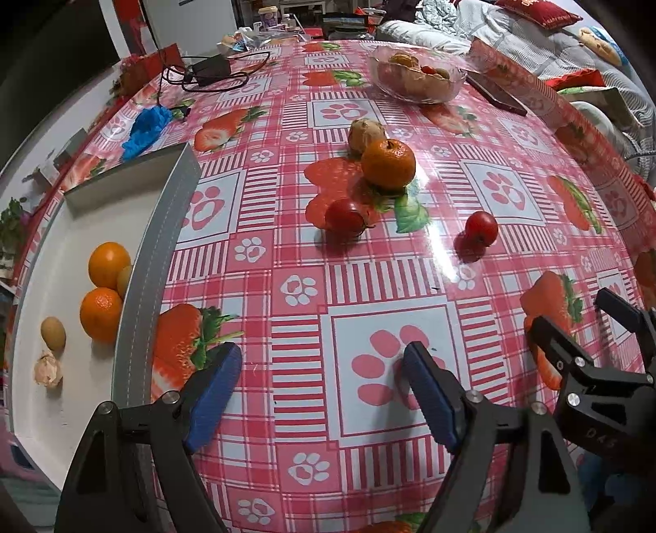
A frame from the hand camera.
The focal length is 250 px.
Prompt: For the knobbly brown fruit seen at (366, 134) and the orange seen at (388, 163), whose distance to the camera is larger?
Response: knobbly brown fruit

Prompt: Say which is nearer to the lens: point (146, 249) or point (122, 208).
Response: point (146, 249)

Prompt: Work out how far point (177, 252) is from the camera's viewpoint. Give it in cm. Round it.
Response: 16

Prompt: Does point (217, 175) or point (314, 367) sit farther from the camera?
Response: point (217, 175)

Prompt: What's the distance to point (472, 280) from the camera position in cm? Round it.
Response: 13

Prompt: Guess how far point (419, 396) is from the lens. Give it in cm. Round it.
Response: 9

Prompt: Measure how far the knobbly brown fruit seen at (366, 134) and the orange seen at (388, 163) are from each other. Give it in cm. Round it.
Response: 4

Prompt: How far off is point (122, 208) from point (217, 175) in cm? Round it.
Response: 11

